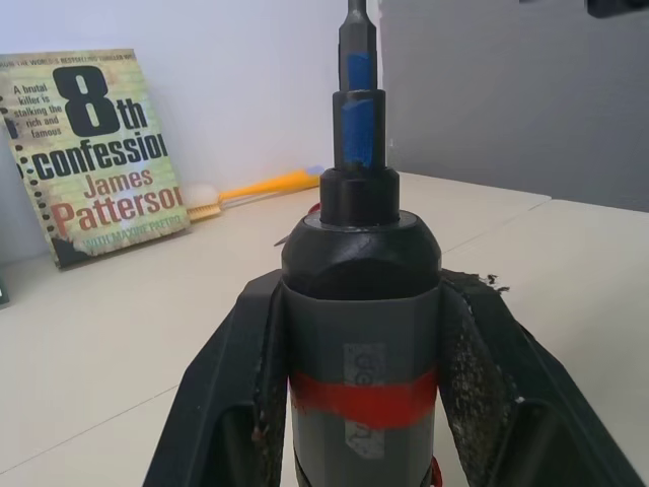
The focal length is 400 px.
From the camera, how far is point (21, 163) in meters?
0.495

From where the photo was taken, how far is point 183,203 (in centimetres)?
57.1

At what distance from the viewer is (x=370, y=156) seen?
2.94 inches

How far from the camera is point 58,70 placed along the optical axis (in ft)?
1.678

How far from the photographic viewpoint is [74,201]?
1.691ft

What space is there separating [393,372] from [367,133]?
45 millimetres

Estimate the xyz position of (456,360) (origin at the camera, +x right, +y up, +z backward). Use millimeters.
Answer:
(24, -21, -73)

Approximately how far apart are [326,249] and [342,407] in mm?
32

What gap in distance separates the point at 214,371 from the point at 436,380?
0.047 m

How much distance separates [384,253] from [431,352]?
24mm

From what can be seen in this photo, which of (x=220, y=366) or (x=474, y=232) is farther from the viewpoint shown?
(x=474, y=232)

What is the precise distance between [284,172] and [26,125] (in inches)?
15.30

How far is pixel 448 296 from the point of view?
0.077 metres

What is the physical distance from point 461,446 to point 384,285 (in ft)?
0.107

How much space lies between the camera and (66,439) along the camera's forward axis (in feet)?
0.726

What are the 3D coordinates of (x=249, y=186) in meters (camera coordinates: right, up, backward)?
(-0.123, 0.100, -0.664)

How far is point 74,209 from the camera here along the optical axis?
0.515 metres

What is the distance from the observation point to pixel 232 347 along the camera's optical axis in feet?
0.216

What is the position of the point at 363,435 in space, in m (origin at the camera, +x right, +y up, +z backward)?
(0.008, -0.038, -0.080)

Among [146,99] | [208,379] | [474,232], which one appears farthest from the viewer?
[146,99]

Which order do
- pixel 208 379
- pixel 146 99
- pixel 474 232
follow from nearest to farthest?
pixel 208 379
pixel 474 232
pixel 146 99

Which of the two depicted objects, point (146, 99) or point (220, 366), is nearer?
point (220, 366)

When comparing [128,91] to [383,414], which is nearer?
[383,414]
